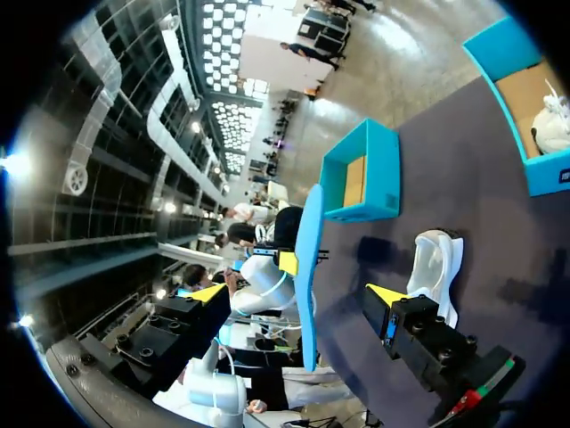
Query: Out of the insole at (309, 259) and the shoe at (436, 267), which is closer in?
Result: the insole
Query: Is it the case that pixel (194, 168) is closer to the camera than pixel (322, 176)?
Result: no
Query: Going by depth from the camera, is pixel (264, 145) the nearer one relative to pixel (248, 83)?
Result: no
Query: How far does the camera sit from pixel (220, 151), in m?
Result: ~6.80 m
Query: Of the two, pixel (441, 255) and pixel (179, 88), which is closest to the camera?
Result: pixel (441, 255)
Query: Tell me how far it is between the shoe at (436, 267) and the insole at (309, 259). Measure in m.
Result: ~0.32 m
